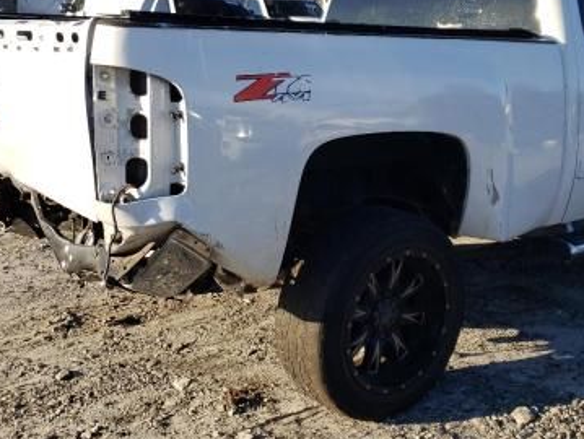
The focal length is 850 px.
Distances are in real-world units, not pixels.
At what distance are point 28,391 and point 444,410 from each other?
1834 mm

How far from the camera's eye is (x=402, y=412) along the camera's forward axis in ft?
12.2

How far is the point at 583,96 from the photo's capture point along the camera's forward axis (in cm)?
409

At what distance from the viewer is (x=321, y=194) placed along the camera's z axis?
3721 mm

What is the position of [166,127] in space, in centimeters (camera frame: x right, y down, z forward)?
(-42, -31, 289)

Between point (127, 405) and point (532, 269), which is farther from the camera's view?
point (532, 269)

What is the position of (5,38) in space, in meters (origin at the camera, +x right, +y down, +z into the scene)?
(-1.10, -0.70, 3.37)

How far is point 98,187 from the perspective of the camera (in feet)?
9.61

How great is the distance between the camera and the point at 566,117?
402cm

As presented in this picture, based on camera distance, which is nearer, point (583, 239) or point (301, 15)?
point (583, 239)

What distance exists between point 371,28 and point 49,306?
8.28ft

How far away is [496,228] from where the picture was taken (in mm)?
3918

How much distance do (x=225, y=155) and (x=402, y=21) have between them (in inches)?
92.5

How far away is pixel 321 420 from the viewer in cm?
368

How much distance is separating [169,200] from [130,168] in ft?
0.56

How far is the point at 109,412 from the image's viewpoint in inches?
148

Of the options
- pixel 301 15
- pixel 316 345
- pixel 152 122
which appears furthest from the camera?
pixel 301 15

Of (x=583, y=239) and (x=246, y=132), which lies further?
(x=583, y=239)

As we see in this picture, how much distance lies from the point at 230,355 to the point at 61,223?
112 cm

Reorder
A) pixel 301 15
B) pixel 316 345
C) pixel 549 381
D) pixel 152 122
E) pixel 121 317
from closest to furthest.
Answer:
1. pixel 152 122
2. pixel 316 345
3. pixel 549 381
4. pixel 121 317
5. pixel 301 15

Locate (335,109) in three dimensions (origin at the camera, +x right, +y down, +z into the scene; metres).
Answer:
(0.17, -0.42, 3.23)

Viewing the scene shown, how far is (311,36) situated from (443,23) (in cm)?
179

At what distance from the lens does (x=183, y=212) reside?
2975 mm
